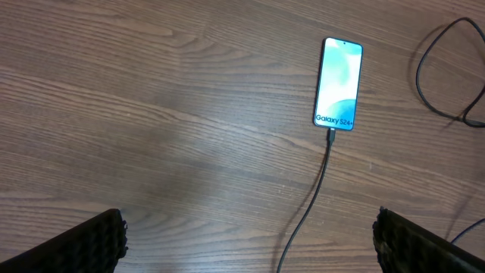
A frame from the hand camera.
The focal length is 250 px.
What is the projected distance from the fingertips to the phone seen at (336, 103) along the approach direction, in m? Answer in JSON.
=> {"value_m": 0.340}
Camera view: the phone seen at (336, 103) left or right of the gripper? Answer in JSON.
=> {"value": "right"}
